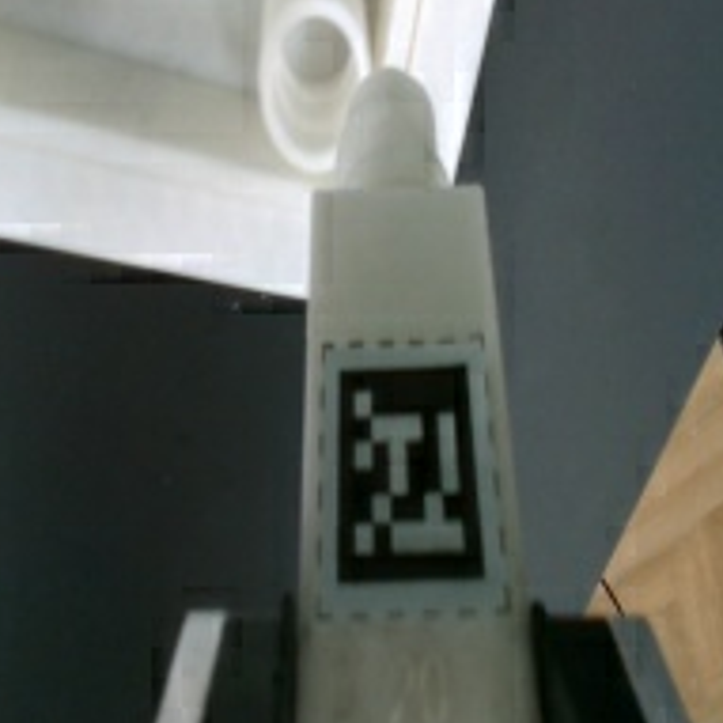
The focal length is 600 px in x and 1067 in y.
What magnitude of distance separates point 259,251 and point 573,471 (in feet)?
0.59

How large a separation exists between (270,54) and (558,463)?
18.9 cm

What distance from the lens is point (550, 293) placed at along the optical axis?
0.25 m

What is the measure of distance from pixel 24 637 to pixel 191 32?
0.725 feet

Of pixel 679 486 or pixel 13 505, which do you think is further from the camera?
pixel 679 486

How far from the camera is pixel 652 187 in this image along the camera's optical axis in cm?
23.2

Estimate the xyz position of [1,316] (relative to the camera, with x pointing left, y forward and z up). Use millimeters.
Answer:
(138, 232, 10)

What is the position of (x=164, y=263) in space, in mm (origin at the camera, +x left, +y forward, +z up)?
(63, 193, 18)

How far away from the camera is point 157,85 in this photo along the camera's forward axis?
0.631 feet

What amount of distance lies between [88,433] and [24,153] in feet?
0.33

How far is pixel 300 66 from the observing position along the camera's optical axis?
197mm

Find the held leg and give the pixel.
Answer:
(410, 376)

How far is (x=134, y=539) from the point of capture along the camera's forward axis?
0.29 m

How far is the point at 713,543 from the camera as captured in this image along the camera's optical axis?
61.63 inches

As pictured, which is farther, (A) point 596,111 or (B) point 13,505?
(B) point 13,505

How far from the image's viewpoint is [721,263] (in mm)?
251

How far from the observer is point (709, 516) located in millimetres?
1521

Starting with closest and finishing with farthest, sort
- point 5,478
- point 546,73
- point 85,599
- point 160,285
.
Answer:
point 546,73 → point 160,285 → point 5,478 → point 85,599
